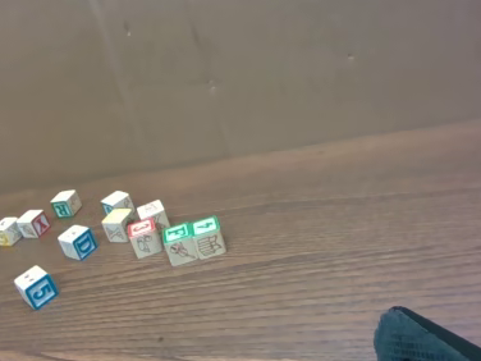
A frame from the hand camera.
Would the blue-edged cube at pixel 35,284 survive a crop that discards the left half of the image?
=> no
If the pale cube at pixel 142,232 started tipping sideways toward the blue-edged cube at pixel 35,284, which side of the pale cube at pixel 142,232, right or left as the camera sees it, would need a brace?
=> left
